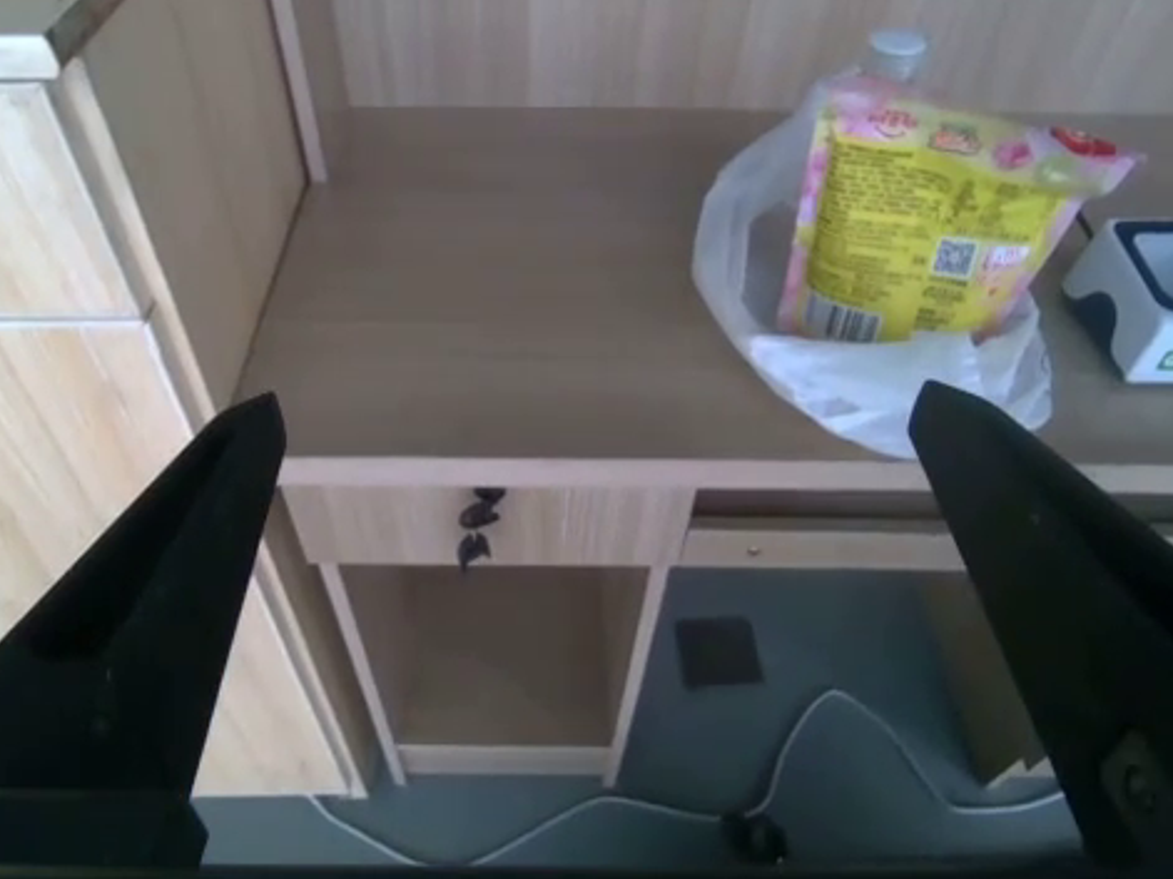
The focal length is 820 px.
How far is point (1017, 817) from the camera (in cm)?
103.5
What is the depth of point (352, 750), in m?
0.91
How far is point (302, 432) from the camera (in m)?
0.54
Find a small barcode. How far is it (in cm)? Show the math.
Location: (835, 322)
Opposite edges: (809, 311), (874, 335)
Size in pixels = sqrt((874 - 809)**2 + (335 - 311)**2) = 69 px
Actual size ~ 4.6 cm
Depth = focal length * actual size / size in pixels = 820 * 4.6 / 69 = 54.7 cm
